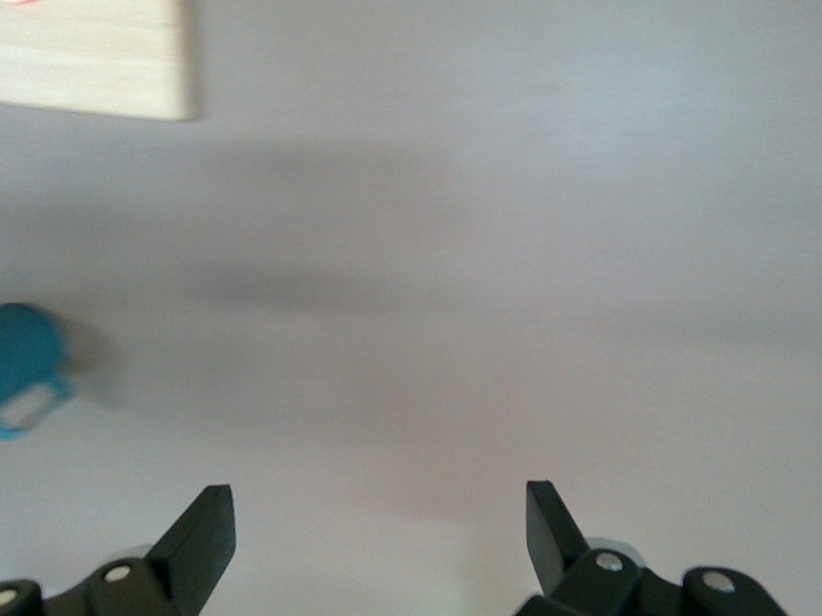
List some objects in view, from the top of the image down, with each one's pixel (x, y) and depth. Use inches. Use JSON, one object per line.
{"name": "wooden cutting board", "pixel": [104, 57], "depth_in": 14.7}
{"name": "blue mug", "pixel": [32, 347], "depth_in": 17.0}

